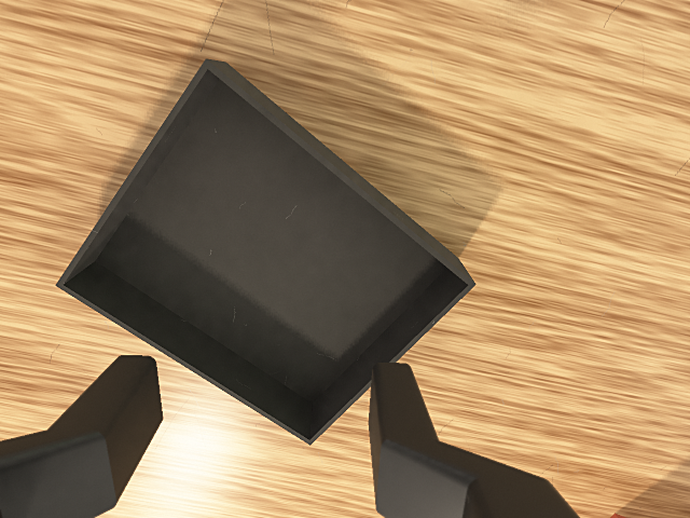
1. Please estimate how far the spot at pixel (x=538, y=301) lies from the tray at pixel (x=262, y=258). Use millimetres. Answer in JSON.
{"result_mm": 123}
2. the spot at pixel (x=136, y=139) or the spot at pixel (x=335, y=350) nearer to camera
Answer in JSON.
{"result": "spot at pixel (x=136, y=139)"}
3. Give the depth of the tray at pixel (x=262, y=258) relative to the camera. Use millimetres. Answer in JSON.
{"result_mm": 187}
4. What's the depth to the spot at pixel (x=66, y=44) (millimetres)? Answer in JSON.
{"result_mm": 160}
